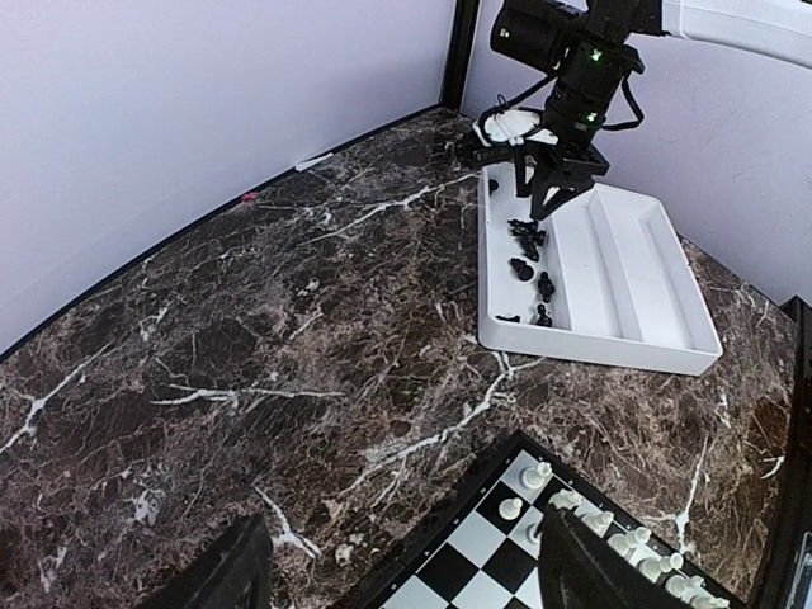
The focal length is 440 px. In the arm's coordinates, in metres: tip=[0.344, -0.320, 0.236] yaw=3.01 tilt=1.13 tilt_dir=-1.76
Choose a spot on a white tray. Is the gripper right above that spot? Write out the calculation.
White tray: pixel (627, 307)
Where the gripper would land: (374, 590)
Gap right in the image ≈ 0.269 m
Gap up in the image ≈ 0.257 m
Image right, in the arm's axes = (cos(yaw), sin(yaw)) = (cos(3.01), sin(3.01)) = (-0.991, 0.131)
Image up, in the arm's axes = (-sin(yaw), cos(yaw)) = (-0.131, -0.991)
Move = gap right × image right + gap up × image up = 0.269 × (-0.991, 0.131) + 0.257 × (-0.131, -0.991) = (-0.300, -0.219) m
Goal = tip + move = (0.344, -0.320) + (-0.300, -0.219) = (0.044, -0.539) m
Distance to move = √((-0.300)² + (-0.219)²) = 0.371 m
Lined up (within 0.02 m)? 0.371 ≥ 0.02, so no
